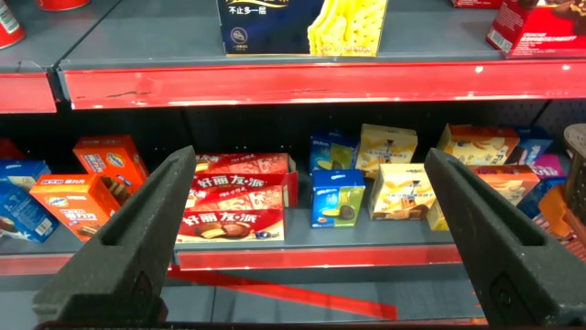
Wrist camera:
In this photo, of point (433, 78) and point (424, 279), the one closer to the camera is point (433, 78).
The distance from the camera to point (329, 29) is 303 mm.
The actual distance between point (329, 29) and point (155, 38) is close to 208 mm.
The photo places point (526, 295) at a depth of 71 mm.
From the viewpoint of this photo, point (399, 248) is 643 mm away.
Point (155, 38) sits 354 mm from the camera.
